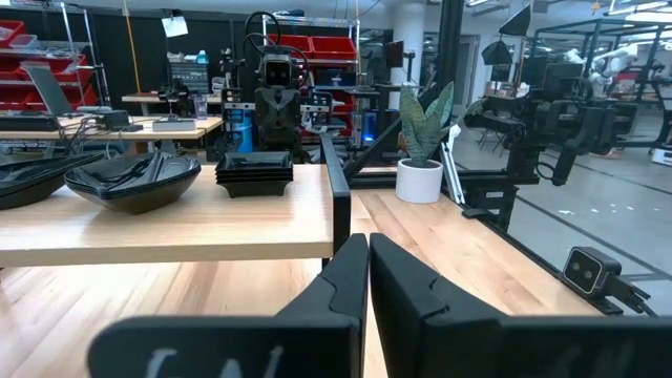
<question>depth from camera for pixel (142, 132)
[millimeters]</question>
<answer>1757 mm</answer>
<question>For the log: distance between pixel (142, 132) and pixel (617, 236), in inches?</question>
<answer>119.7 in</answer>
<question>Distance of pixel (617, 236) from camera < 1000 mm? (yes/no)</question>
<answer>no</answer>
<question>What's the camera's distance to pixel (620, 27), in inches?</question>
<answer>144.6 in</answer>
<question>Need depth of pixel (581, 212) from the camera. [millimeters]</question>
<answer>2689 mm</answer>
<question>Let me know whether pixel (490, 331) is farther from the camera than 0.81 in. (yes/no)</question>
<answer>yes</answer>
